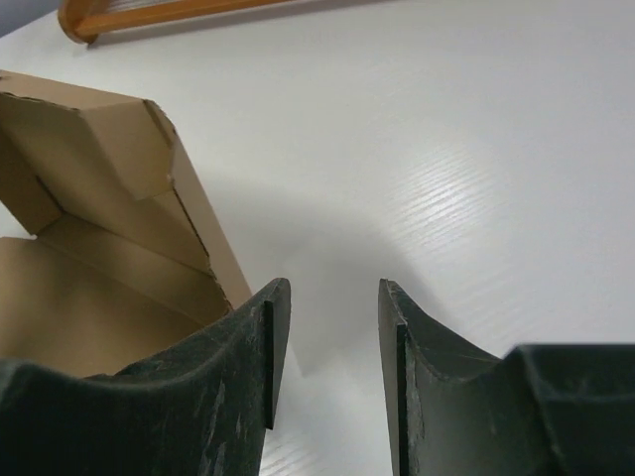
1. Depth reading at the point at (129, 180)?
Roughly 184 mm.
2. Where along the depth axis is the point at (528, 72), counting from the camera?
Roughly 296 mm from the viewpoint.
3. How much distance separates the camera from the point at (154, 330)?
About 289 mm.
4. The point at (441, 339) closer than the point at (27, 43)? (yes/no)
yes
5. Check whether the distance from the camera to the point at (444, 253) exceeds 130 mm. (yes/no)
yes
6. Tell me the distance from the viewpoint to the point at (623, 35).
Looks like 286 mm.
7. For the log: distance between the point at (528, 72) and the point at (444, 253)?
Straight line: 155 mm.
